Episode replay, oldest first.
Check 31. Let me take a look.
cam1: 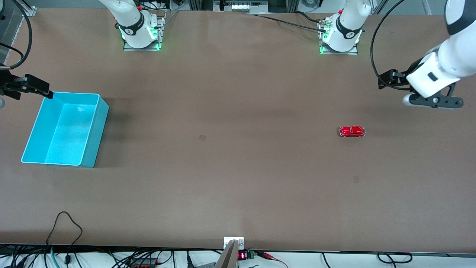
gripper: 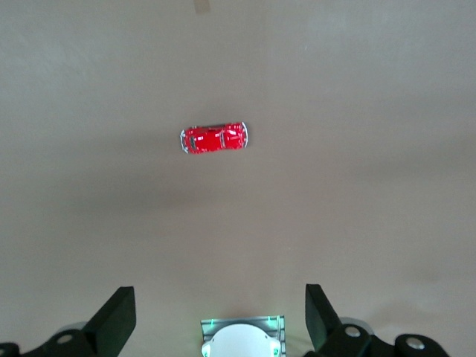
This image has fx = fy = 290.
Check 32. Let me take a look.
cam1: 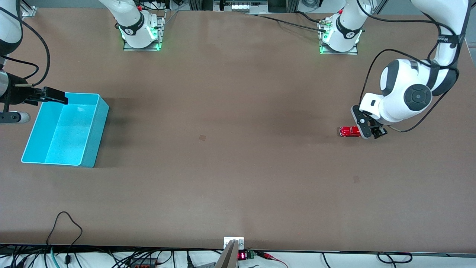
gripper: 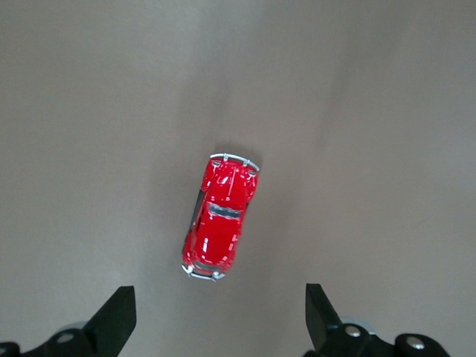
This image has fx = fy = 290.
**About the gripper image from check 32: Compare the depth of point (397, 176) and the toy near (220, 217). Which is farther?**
point (397, 176)

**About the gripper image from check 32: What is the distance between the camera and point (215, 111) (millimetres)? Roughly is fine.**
242

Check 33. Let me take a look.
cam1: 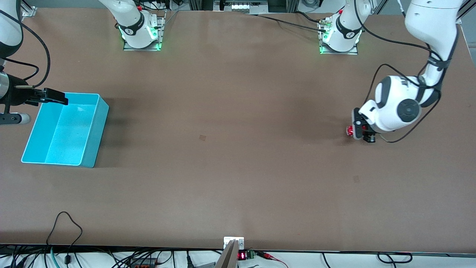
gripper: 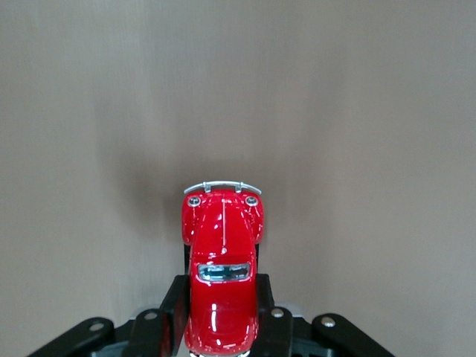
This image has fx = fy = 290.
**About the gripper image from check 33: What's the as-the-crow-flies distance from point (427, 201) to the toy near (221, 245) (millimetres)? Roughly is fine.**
142

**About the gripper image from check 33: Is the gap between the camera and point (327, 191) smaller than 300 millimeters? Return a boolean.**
true

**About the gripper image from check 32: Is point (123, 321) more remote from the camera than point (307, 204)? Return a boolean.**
false

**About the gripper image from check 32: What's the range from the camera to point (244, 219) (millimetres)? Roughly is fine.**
270

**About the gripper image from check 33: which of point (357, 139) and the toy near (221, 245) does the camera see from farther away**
point (357, 139)

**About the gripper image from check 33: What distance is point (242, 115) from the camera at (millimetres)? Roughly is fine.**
160

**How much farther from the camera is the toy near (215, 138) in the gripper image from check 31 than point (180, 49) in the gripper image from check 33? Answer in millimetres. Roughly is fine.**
339

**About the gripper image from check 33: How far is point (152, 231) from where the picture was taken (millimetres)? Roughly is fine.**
163

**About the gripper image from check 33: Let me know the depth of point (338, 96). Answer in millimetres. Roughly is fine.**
167

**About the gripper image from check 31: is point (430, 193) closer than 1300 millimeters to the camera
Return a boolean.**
true

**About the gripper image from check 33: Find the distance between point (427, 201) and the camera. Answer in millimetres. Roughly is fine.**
191

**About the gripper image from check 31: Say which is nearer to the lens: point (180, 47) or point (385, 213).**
point (180, 47)

